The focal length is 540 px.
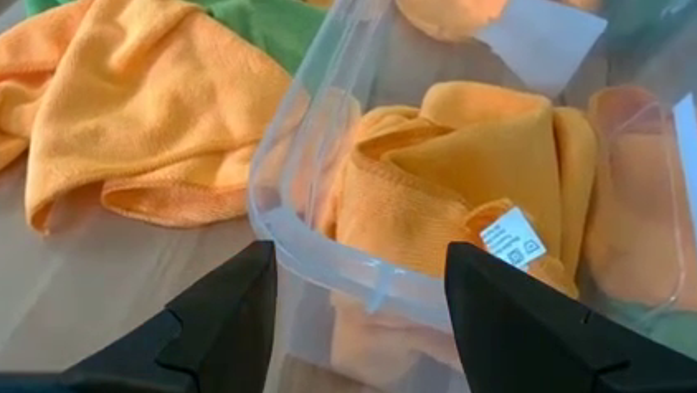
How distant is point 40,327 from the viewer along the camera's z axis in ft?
0.888

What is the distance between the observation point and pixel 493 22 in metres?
0.341

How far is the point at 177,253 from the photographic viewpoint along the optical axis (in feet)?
1.010

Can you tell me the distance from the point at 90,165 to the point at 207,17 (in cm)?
13.0

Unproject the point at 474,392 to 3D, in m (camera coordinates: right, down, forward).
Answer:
(0.022, 0.034, 0.095)

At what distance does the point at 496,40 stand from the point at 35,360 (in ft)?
1.065

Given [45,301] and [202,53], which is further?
[202,53]

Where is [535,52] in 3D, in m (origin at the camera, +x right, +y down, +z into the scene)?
(0.120, -0.093, 0.347)

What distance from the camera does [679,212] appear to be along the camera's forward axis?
24.5 centimetres

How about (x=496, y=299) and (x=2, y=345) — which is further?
(x=2, y=345)

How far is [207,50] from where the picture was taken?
34.7 centimetres

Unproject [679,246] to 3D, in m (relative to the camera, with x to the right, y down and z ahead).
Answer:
(0.142, 0.021, 0.237)

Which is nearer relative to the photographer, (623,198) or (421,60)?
(623,198)

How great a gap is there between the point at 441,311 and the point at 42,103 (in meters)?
0.277

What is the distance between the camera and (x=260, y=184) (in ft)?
0.552

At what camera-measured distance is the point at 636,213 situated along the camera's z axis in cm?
28.8

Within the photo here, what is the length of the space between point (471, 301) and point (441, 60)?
0.998 feet

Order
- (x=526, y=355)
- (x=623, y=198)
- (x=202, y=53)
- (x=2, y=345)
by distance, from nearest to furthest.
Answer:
(x=526, y=355) < (x=2, y=345) < (x=623, y=198) < (x=202, y=53)

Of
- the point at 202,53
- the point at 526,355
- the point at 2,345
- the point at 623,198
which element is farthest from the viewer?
the point at 202,53

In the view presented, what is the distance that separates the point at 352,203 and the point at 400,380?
0.318ft

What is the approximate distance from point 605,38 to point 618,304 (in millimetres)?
159

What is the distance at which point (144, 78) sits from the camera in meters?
0.337

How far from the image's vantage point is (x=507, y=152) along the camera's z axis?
28.5 cm
